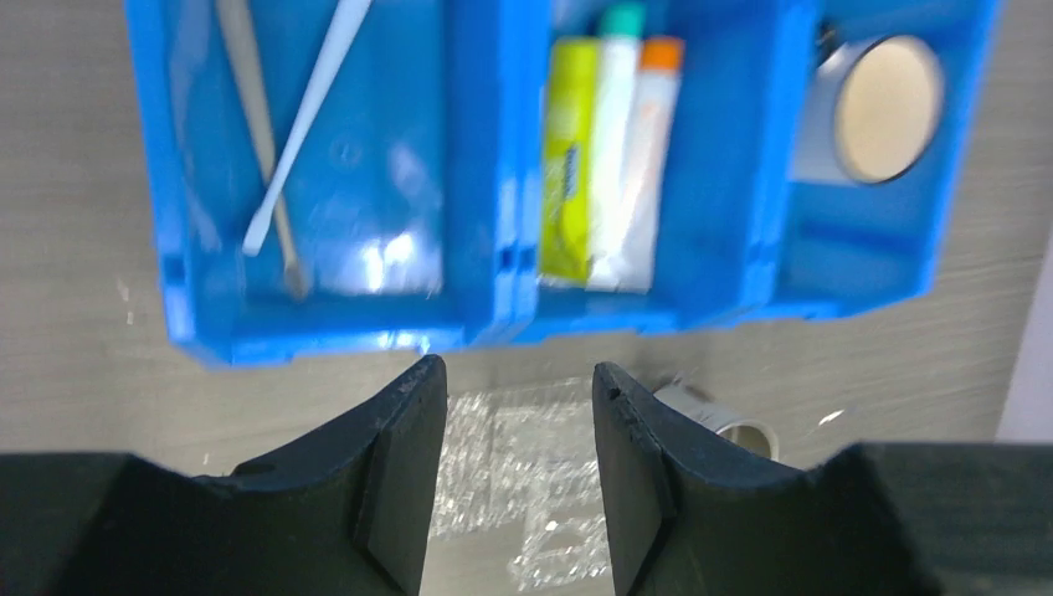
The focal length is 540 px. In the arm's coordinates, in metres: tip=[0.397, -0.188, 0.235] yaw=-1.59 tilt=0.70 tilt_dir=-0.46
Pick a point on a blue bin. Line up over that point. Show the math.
Blue bin: pixel (411, 164)
Going straight down, the gripper lands at: (407, 247)
Gap right in the picture ≈ 0.005 m
Gap up in the picture ≈ 0.053 m
Picture right, in the arm's axes = (cos(yaw), sin(yaw)) = (cos(-1.59), sin(-1.59)) = (-0.019, -1.000)
Picture up, in the arm's axes = (-sin(yaw), cos(yaw)) = (1.000, -0.019)
Move = gap right × picture right + gap up × picture up = 0.005 × (-0.019, -1.000) + 0.053 × (1.000, -0.019) = (0.053, -0.006) m
Goal = tip + move = (0.397, -0.188) + (0.053, -0.006) = (0.450, -0.194) m
Distance to move = √(0.053² + (-0.006)²) = 0.053 m
Already lined up (within 0.02 m)? 0.053 ≥ 0.02, so no
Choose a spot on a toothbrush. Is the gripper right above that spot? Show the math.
Toothbrush: pixel (312, 104)
Going straight down, the gripper lands at: (407, 247)
Gap right in the picture ≈ -0.051 m
Gap up in the picture ≈ 0.086 m
Picture right, in the arm's axes = (cos(yaw), sin(yaw)) = (cos(-1.59), sin(-1.59)) = (-0.019, -1.000)
Picture up, in the arm's axes = (-sin(yaw), cos(yaw)) = (1.000, -0.019)
Move = gap right × picture right + gap up × picture up = -0.051 × (-0.019, -1.000) + 0.086 × (1.000, -0.019) = (0.087, 0.049) m
Goal = tip + move = (0.397, -0.188) + (0.087, 0.049) = (0.484, -0.139) m
Distance to move = √(0.087² + 0.049²) = 0.100 m
Lined up (within 0.02 m)? 0.100 ≥ 0.02, so no
